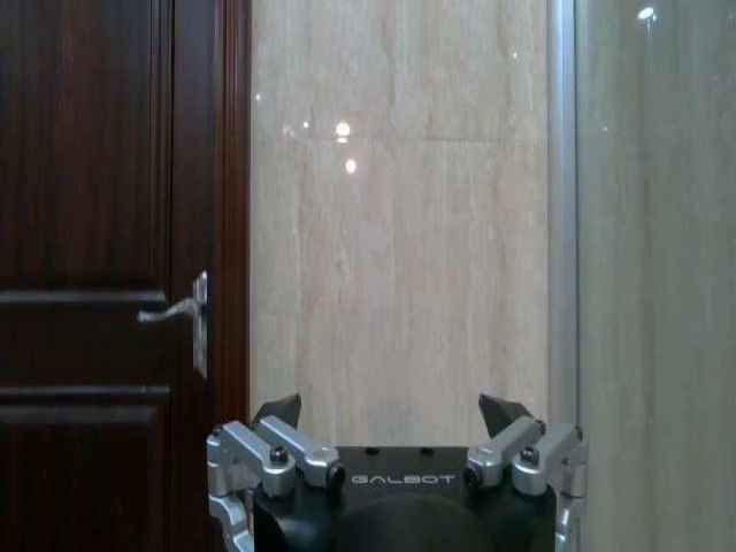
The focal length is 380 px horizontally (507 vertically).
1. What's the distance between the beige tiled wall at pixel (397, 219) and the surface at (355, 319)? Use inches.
5.8 in
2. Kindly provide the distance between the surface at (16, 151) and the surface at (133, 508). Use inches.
22.8 in
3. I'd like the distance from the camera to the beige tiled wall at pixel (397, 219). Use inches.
25.1 in
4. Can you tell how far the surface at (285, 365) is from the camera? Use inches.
24.8 in
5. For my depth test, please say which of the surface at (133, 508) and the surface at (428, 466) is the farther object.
the surface at (133, 508)
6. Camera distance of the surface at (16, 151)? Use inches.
28.7 in
